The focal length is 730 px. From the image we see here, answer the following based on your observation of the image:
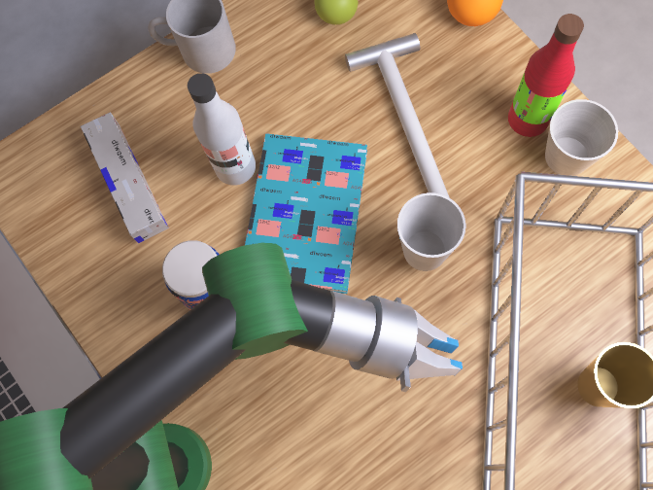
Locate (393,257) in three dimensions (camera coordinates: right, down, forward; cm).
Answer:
(9.2, 1.7, 100.2)

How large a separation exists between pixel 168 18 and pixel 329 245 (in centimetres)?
39.3

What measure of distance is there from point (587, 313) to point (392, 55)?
0.462 metres

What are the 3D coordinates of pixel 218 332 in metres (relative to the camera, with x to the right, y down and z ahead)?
(-0.098, 0.080, 0.661)

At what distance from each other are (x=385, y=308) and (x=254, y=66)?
0.533 m

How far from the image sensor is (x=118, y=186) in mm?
1013

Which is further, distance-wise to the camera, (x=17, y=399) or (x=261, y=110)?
(x=261, y=110)

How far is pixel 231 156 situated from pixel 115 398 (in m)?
0.421

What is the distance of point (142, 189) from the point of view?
39.75 inches

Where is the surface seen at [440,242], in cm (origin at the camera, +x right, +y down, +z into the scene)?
(15.8, -0.3, 100.0)

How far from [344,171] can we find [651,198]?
0.431 metres

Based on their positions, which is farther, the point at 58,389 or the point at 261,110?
the point at 261,110

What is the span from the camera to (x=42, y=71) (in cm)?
119.2

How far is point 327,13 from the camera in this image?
107.6 cm

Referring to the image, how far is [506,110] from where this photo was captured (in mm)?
1060

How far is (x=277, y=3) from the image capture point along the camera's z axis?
1137 mm

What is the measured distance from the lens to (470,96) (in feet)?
3.510

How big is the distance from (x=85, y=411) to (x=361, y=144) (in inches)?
22.39

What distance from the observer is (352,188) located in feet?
3.338

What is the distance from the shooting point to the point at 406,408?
0.939 meters
